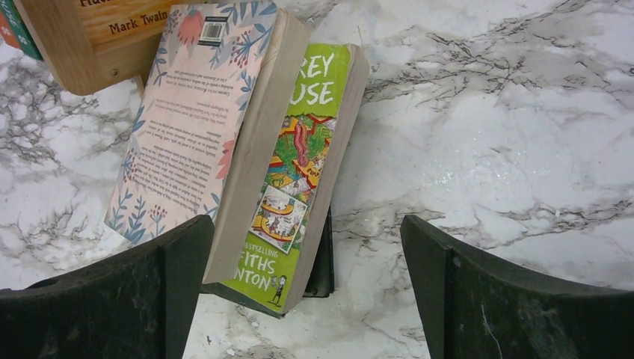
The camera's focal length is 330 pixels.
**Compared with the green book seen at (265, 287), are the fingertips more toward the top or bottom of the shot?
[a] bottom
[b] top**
[b]

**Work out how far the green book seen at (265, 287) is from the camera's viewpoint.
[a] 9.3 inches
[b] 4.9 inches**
[a]

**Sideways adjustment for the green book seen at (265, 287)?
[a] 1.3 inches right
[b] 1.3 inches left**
[b]

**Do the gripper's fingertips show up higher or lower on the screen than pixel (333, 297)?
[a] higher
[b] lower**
[a]

